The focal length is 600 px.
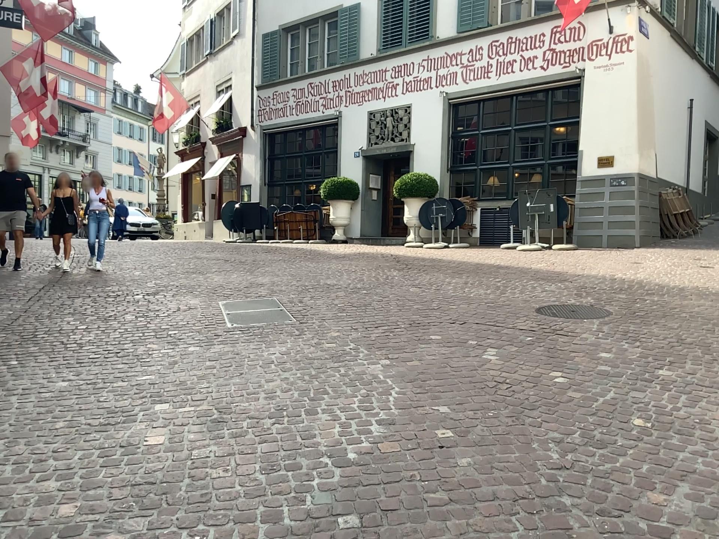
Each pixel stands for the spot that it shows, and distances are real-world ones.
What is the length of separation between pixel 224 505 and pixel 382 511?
0.66m

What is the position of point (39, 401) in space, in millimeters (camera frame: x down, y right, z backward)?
(822, -1962, -3736)

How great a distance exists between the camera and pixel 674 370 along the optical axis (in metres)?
4.18

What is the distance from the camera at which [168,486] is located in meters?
2.69

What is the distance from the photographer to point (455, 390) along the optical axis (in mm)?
3916

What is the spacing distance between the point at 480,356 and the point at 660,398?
136 centimetres

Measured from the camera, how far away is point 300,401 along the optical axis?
371 centimetres

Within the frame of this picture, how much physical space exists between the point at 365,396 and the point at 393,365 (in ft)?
2.32

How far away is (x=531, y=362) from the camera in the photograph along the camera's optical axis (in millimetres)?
4516

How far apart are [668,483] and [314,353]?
8.91 ft

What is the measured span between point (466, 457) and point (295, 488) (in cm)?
86

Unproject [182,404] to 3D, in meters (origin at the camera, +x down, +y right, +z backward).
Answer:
(0.83, -1.05, -3.68)

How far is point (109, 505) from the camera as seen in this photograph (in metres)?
2.53

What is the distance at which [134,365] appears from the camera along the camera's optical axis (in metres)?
4.45

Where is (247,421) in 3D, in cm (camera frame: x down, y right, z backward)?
(86, -61, -341)

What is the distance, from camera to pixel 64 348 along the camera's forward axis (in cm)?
485

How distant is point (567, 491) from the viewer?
2.62m
